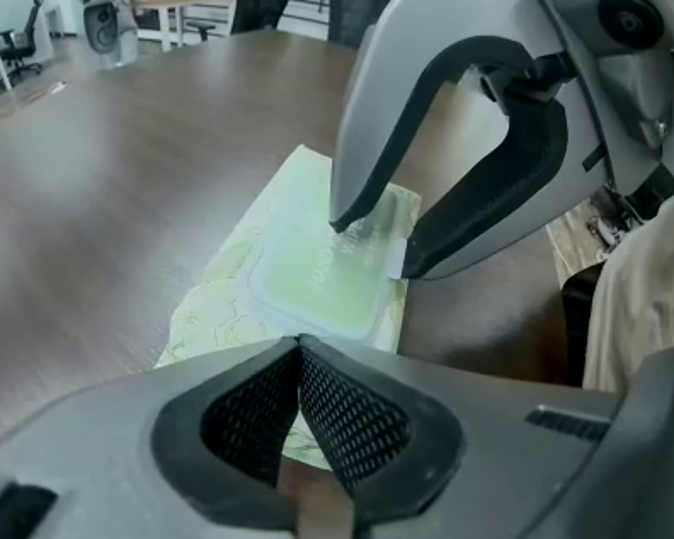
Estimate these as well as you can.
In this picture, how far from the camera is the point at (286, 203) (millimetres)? about 147 millimetres
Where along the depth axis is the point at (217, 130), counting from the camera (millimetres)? about 257 millimetres
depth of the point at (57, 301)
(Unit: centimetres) about 12.0 centimetres
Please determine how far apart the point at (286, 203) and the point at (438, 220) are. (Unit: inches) about 3.3 inches
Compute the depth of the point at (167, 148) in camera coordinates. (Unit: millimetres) about 221 millimetres
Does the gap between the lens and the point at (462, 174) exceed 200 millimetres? yes
